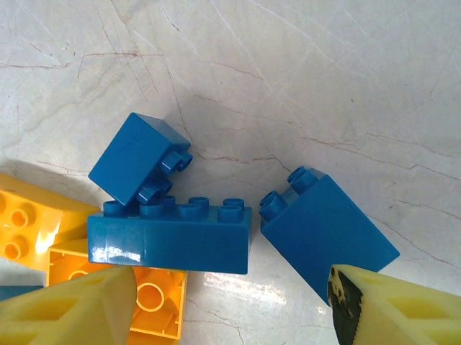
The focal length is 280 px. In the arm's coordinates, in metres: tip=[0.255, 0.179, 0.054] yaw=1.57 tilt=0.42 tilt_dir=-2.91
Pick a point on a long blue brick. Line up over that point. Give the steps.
Long blue brick: at (169, 241)
Where the gripper would land: (234, 265)
Error right in the picture ≈ -0.025 m
Error up in the picture ≈ 0.008 m
Picture right, in the arm's axes = (cos(yaw), sin(yaw)) = (cos(1.57), sin(1.57)) = (0.001, 1.000)
Picture up, in the arm's axes = (-sin(yaw), cos(yaw)) = (-1.000, 0.001)
Move = error right × picture right + error up × picture up = -0.025 × (0.001, 1.000) + 0.008 × (-1.000, 0.001) = (-0.008, -0.025) m
Target = tip + move = (0.255, 0.179) + (-0.008, -0.025) = (0.247, 0.154) m
Length of the move = √((-0.008)² + (-0.025)²) = 0.026 m
Lined up before moving (within 0.02 m)? 0.026 ≥ 0.02, so no
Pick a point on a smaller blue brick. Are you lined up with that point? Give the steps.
Smaller blue brick: at (137, 162)
Where the gripper would land: (234, 265)
Error right in the picture ≈ -0.036 m
Error up in the picture ≈ 0.039 m
Picture right, in the arm's axes = (cos(yaw), sin(yaw)) = (cos(1.57), sin(1.57)) = (0.001, 1.000)
Picture up, in the arm's axes = (-sin(yaw), cos(yaw)) = (-1.000, 0.001)
Move = error right × picture right + error up × picture up = -0.036 × (0.001, 1.000) + 0.039 × (-1.000, 0.001) = (-0.039, -0.036) m
Target = tip + move = (0.255, 0.179) + (-0.039, -0.036) = (0.216, 0.143) m
Length of the move = √((-0.039)² + (-0.036)²) = 0.053 m
Lined up (within 0.02 m)? 0.053 ≥ 0.02, so no
